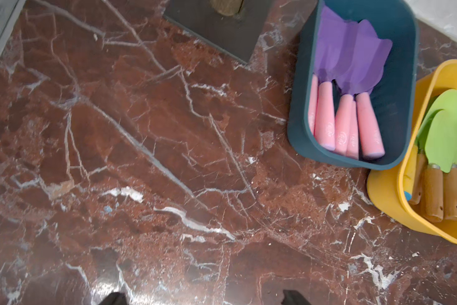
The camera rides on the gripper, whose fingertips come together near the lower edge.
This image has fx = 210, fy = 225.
In gripper coordinates, the offset from the fingertips to the purple shovel near 336,41 is 207 mm to the right, 127 mm up and 320 mm forward.
